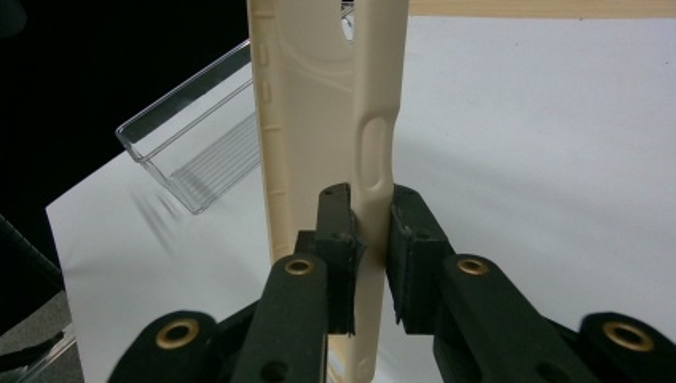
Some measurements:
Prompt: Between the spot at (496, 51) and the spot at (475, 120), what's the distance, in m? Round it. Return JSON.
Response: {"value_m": 0.11}

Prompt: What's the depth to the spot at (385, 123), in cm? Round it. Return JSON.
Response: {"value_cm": 8}

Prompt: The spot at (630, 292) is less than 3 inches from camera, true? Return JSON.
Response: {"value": false}

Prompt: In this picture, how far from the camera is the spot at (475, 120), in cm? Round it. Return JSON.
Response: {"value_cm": 28}

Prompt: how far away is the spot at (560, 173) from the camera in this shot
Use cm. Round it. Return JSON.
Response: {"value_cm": 22}

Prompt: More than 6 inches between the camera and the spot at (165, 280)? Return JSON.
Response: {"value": true}

